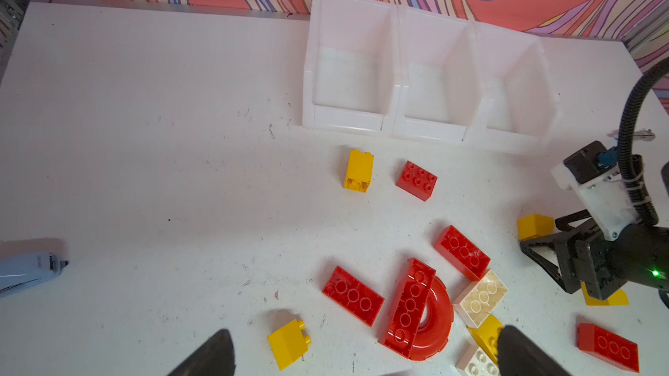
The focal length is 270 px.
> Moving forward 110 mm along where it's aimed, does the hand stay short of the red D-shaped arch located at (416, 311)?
Yes.
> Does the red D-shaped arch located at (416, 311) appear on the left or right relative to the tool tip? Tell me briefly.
Right, I think.
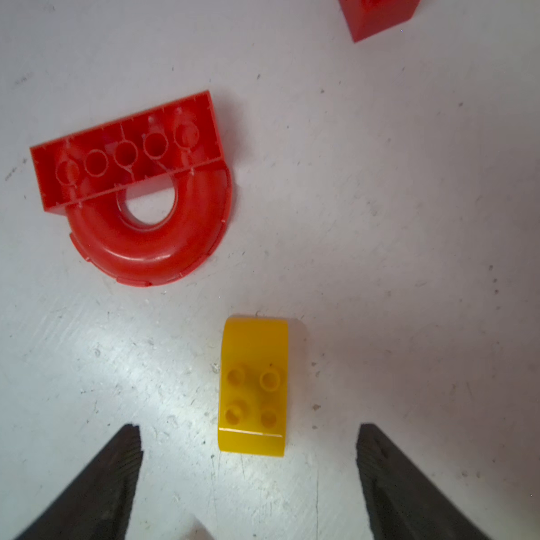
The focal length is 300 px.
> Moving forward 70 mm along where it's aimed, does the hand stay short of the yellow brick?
No.
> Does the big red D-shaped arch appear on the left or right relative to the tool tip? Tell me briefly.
Left, I think.
